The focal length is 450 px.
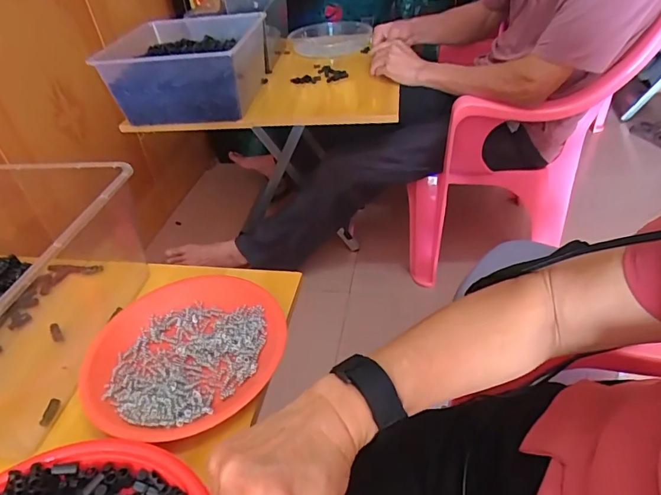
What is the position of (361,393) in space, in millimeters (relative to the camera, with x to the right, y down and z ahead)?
(21, 96, 298)

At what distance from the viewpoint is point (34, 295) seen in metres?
0.562

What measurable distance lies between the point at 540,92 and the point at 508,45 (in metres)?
0.254

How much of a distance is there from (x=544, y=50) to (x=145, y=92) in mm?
767

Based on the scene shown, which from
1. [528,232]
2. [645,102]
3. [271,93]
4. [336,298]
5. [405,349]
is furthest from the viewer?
[645,102]

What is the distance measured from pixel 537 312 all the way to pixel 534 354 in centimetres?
3.6

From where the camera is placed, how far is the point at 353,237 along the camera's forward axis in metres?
1.342

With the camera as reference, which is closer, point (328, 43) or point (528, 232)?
point (328, 43)

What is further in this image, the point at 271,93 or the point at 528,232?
the point at 528,232

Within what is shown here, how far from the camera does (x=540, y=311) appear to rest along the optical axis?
1.096 feet

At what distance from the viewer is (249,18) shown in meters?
1.020

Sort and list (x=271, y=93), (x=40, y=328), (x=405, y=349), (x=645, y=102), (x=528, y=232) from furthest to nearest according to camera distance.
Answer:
(x=645, y=102) → (x=528, y=232) → (x=271, y=93) → (x=40, y=328) → (x=405, y=349)

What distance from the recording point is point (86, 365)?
0.435 metres

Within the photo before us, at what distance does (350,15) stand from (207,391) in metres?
1.665

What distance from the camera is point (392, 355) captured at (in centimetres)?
32.3

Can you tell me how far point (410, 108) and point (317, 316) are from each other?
0.579 metres

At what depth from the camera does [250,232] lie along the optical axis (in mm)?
1182

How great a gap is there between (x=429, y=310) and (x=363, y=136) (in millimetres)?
508

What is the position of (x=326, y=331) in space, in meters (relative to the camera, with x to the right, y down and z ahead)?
(-0.010, 0.222, 1.195)

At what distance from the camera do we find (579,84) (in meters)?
0.912

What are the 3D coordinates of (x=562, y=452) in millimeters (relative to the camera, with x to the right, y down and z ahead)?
(173, 152, 335)

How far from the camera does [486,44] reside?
50.00 inches

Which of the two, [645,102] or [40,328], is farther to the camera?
[645,102]
